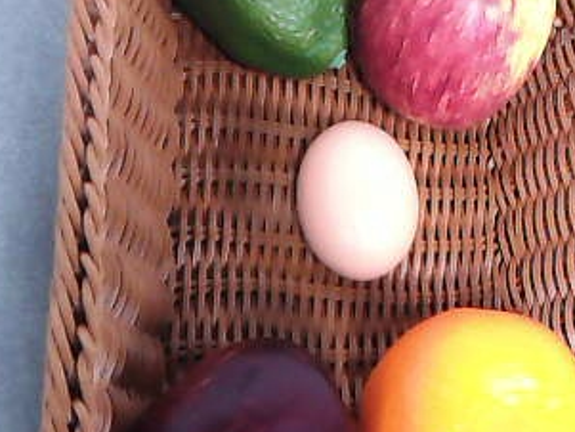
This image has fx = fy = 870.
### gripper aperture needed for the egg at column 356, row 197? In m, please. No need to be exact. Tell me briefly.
Around 0.04 meters across.

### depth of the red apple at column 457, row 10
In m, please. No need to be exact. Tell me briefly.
0.30 meters or so.

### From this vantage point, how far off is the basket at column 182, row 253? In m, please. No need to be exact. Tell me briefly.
I'd say 0.31 meters.

